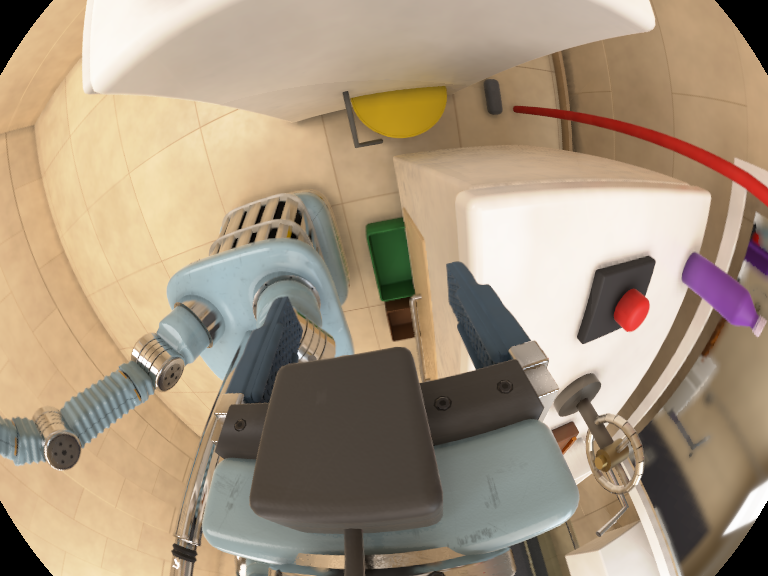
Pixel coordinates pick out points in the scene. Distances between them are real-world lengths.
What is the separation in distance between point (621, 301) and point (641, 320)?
4.4cm

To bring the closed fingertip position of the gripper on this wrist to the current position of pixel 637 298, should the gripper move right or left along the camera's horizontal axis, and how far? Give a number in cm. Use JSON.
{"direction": "right", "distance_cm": 32.1}

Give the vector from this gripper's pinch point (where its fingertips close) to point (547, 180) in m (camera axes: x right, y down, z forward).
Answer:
(0.192, -0.127, 0.083)

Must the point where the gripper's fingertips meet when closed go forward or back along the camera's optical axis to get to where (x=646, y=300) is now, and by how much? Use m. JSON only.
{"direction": "forward", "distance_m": 0.054}

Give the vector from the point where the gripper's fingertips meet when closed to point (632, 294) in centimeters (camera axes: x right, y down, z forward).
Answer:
(32.0, 0.1, 6.9)

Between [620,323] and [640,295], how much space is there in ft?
0.149

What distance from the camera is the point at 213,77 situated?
209 millimetres

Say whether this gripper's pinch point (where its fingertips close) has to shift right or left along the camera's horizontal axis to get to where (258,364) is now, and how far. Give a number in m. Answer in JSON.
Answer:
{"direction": "left", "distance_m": 0.046}

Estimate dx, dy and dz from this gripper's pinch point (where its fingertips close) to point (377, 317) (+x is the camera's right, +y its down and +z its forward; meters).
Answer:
(-0.023, 0.137, 1.126)

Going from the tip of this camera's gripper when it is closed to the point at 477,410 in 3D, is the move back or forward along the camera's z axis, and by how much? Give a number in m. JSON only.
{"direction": "back", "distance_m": 0.098}

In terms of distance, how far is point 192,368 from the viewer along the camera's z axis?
4.633 feet

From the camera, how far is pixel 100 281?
1.013 m

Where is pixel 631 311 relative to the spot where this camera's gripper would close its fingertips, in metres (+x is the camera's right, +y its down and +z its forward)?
(0.309, 0.022, 0.062)

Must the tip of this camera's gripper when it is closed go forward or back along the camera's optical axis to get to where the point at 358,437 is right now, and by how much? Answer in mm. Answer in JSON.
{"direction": "back", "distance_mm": 120}

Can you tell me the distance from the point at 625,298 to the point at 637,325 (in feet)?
0.144

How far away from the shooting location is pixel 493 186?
0.242m

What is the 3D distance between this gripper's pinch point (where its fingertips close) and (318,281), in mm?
450

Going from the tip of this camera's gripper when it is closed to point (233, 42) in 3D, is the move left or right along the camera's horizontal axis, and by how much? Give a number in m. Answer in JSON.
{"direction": "left", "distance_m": 0.142}

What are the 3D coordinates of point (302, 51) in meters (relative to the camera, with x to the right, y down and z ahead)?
(-0.105, -0.306, 0.233)

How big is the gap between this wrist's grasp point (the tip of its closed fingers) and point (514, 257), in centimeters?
15.2
